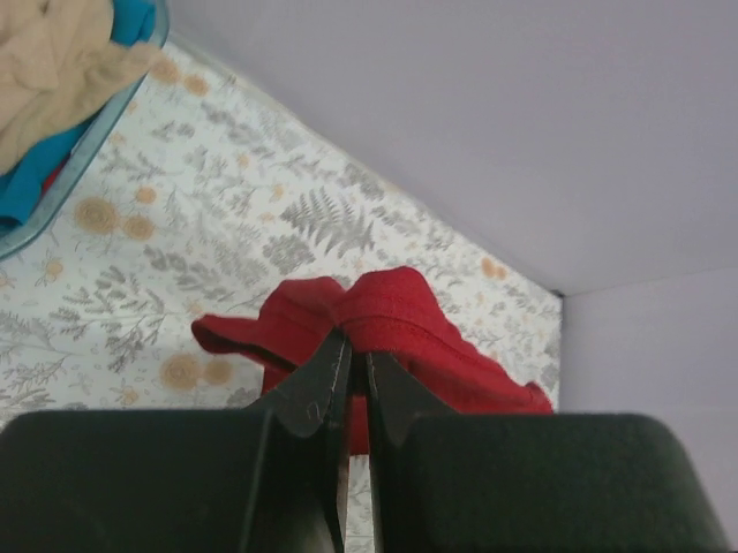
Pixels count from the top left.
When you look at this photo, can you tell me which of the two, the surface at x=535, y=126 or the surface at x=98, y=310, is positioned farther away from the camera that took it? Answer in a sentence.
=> As for the surface at x=535, y=126 and the surface at x=98, y=310, the farther away is the surface at x=535, y=126.
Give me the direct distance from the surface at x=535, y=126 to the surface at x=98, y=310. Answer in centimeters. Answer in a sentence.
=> The distance separating the surface at x=535, y=126 and the surface at x=98, y=310 is roughly 55.1 cm.
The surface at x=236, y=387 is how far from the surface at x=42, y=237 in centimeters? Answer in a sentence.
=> The vector from the surface at x=42, y=237 to the surface at x=236, y=387 has a length of 24.4 cm.
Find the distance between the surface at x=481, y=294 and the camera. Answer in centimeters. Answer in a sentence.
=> The range from the camera to the surface at x=481, y=294 is 81.3 cm.
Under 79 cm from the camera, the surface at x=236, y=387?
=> yep
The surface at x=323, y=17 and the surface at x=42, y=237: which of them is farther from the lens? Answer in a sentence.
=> Between the surface at x=42, y=237 and the surface at x=323, y=17, the one that lies farther from the camera is the surface at x=323, y=17.
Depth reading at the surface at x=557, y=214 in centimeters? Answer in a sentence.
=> Judging by eye, the surface at x=557, y=214 is 73.4 cm from the camera.
